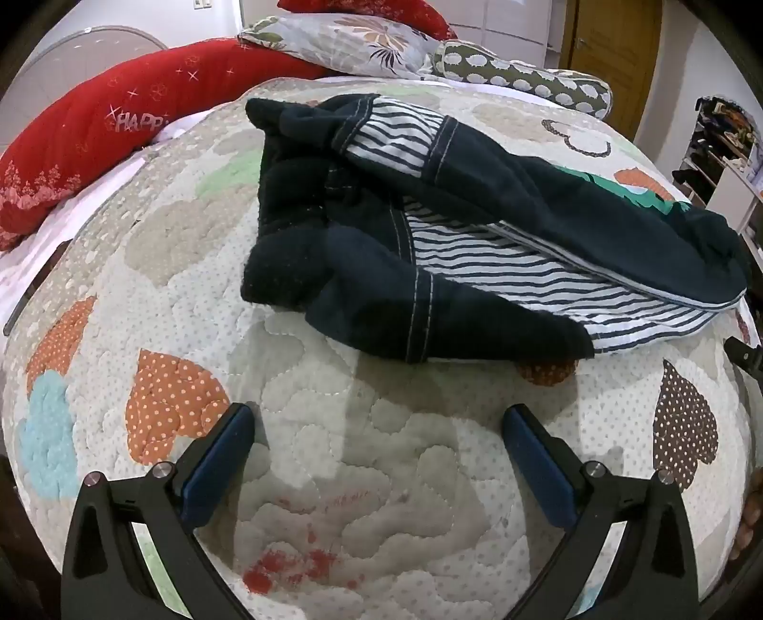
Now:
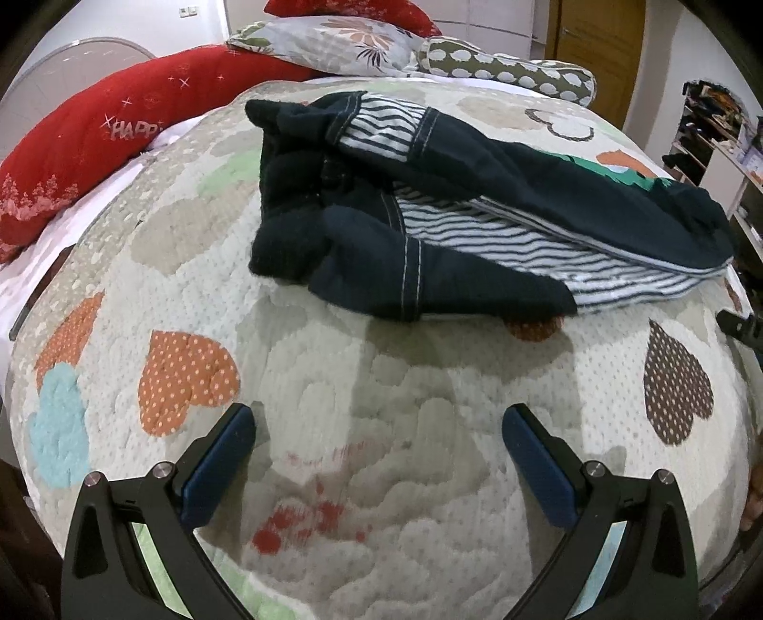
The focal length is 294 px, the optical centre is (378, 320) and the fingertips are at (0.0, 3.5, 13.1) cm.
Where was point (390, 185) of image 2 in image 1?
[400, 199]
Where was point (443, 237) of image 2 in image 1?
[456, 264]
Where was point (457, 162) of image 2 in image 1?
[478, 182]
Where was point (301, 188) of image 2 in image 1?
[303, 198]
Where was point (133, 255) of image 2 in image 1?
[127, 258]
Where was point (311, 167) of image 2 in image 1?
[315, 175]
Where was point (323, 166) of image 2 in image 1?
[327, 176]
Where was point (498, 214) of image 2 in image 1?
[516, 240]
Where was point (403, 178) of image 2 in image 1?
[415, 193]
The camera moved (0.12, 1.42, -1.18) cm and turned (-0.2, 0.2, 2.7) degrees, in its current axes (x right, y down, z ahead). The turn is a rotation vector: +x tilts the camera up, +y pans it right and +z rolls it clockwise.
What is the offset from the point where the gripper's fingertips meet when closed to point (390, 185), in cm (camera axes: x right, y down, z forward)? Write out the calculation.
In image 1: (400, 199)
Lens distortion: too large to triangulate
Estimated depth: about 16.6 cm
Right of the camera: about 0.7 cm
Down from the camera: about -8.3 cm
From the fingertips = (right, down, depth) - fingertips = (0.7, -8.3, 16.6) - (0.0, 3.5, 13.1) = (0.7, -11.8, 3.5) cm
Between the fingers? no
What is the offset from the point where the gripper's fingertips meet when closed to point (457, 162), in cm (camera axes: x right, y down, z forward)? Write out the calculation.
In image 1: (478, 182)
Lens distortion: too large to triangulate
Estimated depth: about 12.7 cm
Right of the camera: about 3.9 cm
Down from the camera: about -7.9 cm
From the fingertips = (right, down, depth) - fingertips = (3.9, -7.9, 12.7) - (0.0, 3.5, 13.1) = (3.9, -11.4, -0.4) cm
Between the fingers? no
